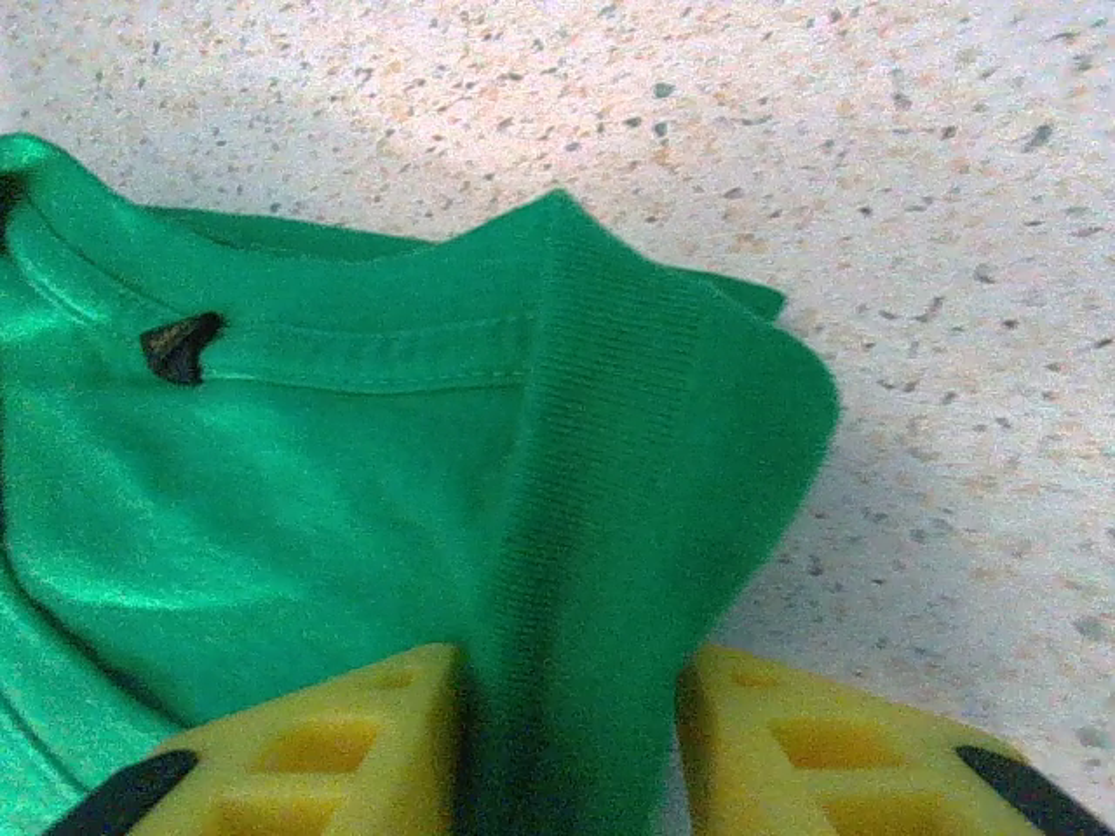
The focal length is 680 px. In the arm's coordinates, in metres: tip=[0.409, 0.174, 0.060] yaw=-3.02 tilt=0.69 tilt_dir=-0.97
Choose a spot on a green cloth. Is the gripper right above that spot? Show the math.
Green cloth: at (525, 443)
Where the gripper would land: (570, 678)
Gap right in the picture ~ -0.004 m
Gap up in the picture ~ 0.032 m
Picture right, in the arm's axes = (cos(yaw), sin(yaw)) = (cos(-3.02), sin(-3.02)) = (-0.993, -0.121)
Picture up, in the arm's axes = (-sin(yaw), cos(yaw)) = (0.121, -0.993)
Move = gap right * picture right + gap up * picture up = -0.004 * (-0.993, -0.121) + 0.032 * (0.121, -0.993) = (0.008, -0.031) m
Target = tip + move = (0.409, 0.174) + (0.008, -0.031) = (0.417, 0.143) m
Length of the move = sqrt(0.008**2 + (-0.031)**2) = 0.032 m
Lined up (within 0.02 m)? 0.032 >= 0.02, so no
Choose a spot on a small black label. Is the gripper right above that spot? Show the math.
Small black label: at (171, 347)
Where the gripper would land: (570, 678)
Gap right in the picture ~ -0.092 m
Gap up in the picture ~ 0.058 m
Picture right, in the arm's axes = (cos(yaw), sin(yaw)) = (cos(-3.02), sin(-3.02)) = (-0.993, -0.121)
Picture up, in the arm's axes = (-sin(yaw), cos(yaw)) = (0.121, -0.993)
Move = gap right * picture right + gap up * picture up = -0.092 * (-0.993, -0.121) + 0.058 * (0.121, -0.993) = (0.098, -0.046) m
Target = tip + move = (0.409, 0.174) + (0.098, -0.046) = (0.507, 0.128) m
Length of the move = sqrt(0.098**2 + (-0.046)**2) = 0.108 m
Lined up (within 0.02 m)? 0.108 >= 0.02, so no
